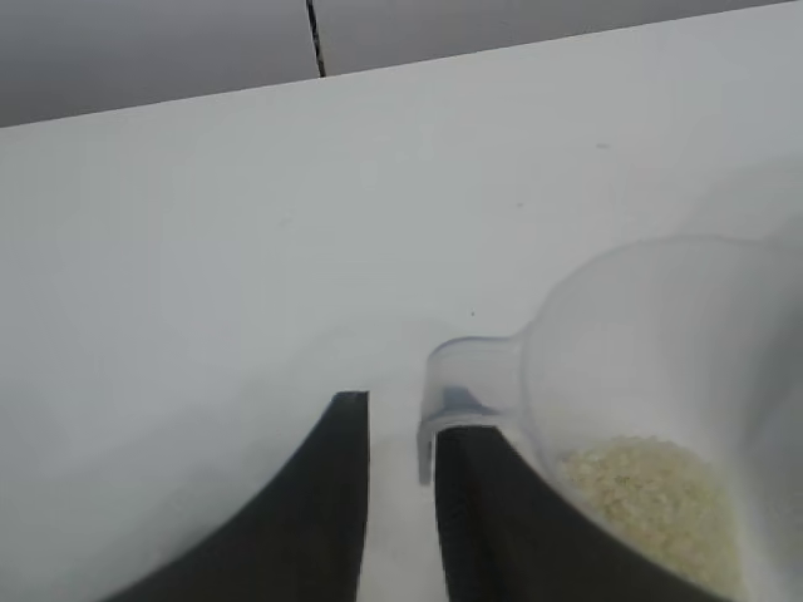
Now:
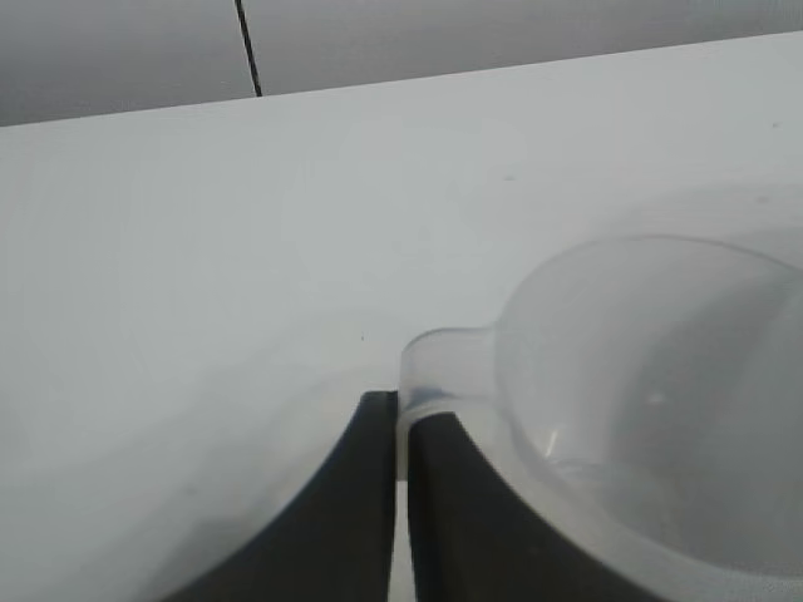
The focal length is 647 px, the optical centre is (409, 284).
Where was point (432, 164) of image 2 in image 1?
[519, 138]
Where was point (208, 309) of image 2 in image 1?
[312, 286]
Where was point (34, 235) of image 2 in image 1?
[129, 219]
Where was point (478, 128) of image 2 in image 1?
[562, 100]
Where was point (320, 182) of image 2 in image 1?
[406, 159]
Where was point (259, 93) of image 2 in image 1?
[322, 72]
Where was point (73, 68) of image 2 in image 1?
[146, 56]
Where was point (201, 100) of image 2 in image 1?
[269, 85]
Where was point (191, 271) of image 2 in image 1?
[289, 250]
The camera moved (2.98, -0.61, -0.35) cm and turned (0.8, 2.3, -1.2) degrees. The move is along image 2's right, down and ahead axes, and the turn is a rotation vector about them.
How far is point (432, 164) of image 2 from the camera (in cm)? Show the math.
In image 1: (519, 138)
Lens distortion: small
With the camera's turn undone = (519, 138) rotated by (-0.8, -2.3, 1.2) degrees = (495, 150)
Parallax in x = 495 − 432 = 63 px
Pixels from centre = 495 − 409 = 86 px
Depth = (focal length × move right − pixels from centre × move ahead) / parallax = (647 × 2.98 − 86 × (-0.35)) / 63 = (1928.06 − (-30.1)) / 63 = 1958.16 / 63 = 31.1 cm
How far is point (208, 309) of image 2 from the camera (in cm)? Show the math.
In image 1: (312, 286)
Lens distortion: small
With the camera's turn undone = (312, 286) rotated by (-0.8, -2.3, 1.2) degrees = (285, 293)
Parallax in x = 285 − 208 = 77 px
Pixels from centre = 285 − 409 = -124 px
Depth = (focal length × move right − pixels from centre × move ahead) / parallax = (647 × 2.98 − (-124) × (-0.35)) / 77 = (1928.06 − 43.4) / 77 = 1884.66 / 77 = 24.5 cm
